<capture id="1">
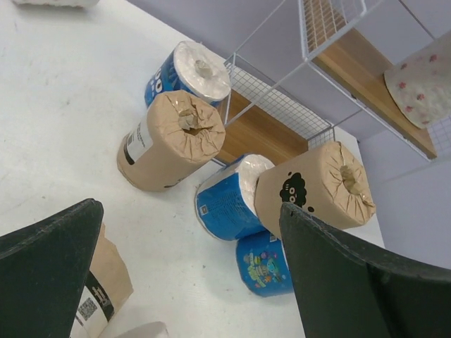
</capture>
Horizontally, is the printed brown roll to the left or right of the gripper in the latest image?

right

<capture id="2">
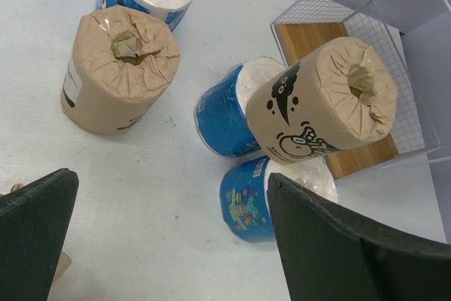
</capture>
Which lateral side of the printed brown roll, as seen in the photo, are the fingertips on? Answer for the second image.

right

